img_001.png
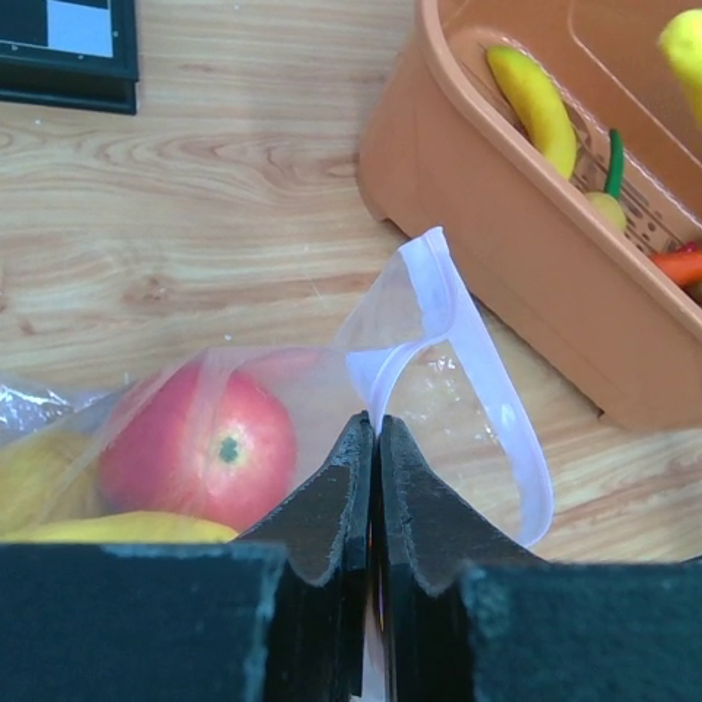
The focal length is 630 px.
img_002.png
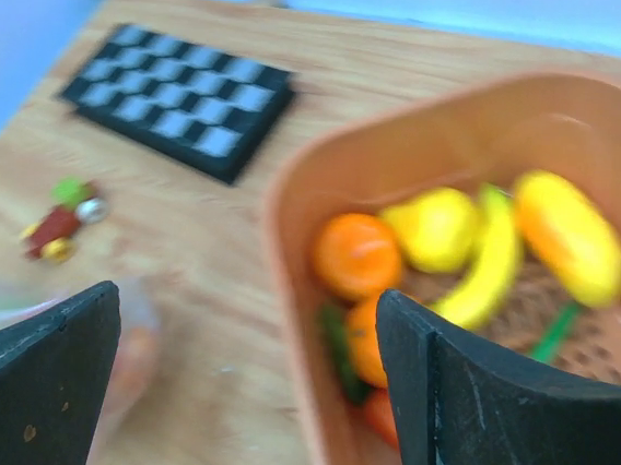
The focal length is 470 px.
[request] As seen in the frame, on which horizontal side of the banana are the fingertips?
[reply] left
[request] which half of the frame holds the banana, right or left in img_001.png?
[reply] right
